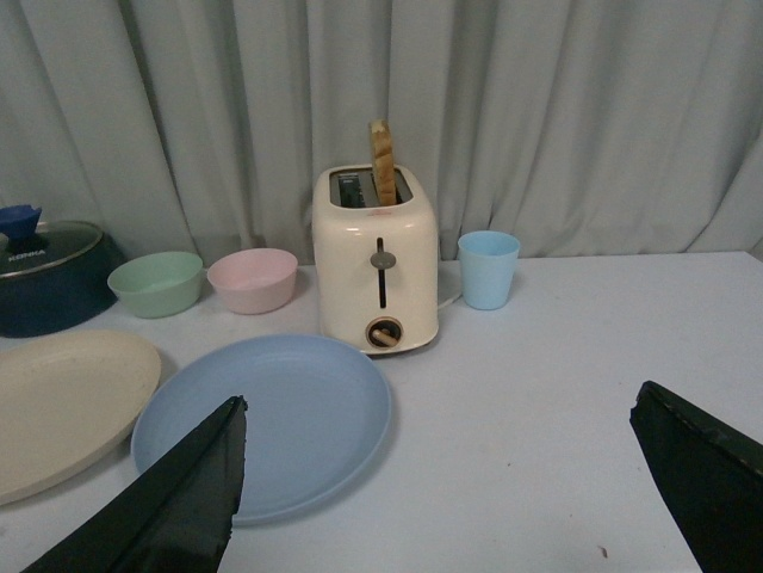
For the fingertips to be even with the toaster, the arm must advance 33 centimetres.
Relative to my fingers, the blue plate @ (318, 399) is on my left.
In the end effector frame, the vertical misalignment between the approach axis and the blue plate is 26 centimetres down.
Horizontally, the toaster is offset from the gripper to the left.
